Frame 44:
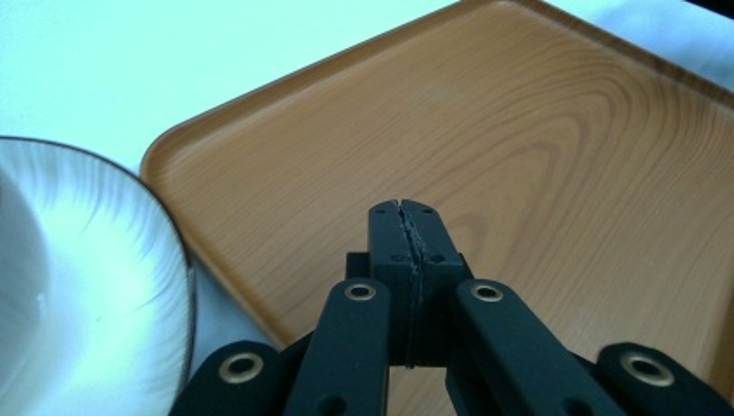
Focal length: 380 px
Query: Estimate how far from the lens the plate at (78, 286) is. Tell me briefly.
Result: 149 mm or so.
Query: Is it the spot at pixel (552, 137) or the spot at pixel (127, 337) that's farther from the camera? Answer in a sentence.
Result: That would be the spot at pixel (552, 137).
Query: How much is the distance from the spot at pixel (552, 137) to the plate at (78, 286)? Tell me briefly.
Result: Close to 272 mm.
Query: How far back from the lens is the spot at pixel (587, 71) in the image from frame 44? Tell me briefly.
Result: Somewhere near 310 mm.
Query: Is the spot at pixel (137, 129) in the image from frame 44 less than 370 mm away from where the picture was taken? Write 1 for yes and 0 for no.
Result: 1
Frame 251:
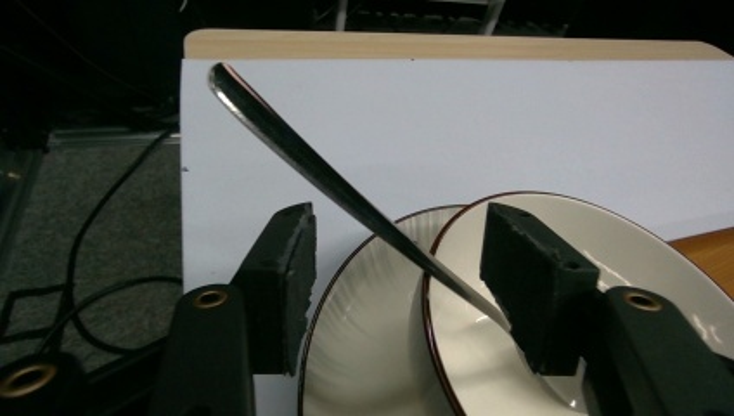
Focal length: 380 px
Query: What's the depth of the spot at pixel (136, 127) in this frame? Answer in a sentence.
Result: The spot at pixel (136, 127) sits about 1125 mm away.
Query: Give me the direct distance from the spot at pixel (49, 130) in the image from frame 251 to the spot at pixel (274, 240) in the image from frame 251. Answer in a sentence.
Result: It's about 1337 mm.
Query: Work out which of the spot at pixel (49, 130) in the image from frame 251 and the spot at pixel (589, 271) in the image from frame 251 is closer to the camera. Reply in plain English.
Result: Should be the spot at pixel (589, 271) in the image from frame 251.
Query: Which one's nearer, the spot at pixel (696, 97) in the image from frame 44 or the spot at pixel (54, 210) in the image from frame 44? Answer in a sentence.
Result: The spot at pixel (54, 210) in the image from frame 44 is nearer.
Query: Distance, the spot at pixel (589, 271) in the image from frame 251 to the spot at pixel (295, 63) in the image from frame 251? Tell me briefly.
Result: Roughly 305 mm in a straight line.
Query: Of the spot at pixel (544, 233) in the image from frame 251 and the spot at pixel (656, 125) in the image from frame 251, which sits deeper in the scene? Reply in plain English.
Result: Farther: the spot at pixel (656, 125) in the image from frame 251
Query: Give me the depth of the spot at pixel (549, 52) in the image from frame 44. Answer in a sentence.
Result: The camera is 320 mm from the spot at pixel (549, 52) in the image from frame 44.
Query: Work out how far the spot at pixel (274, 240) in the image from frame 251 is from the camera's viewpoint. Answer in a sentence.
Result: It's roughly 81 mm from the lens.
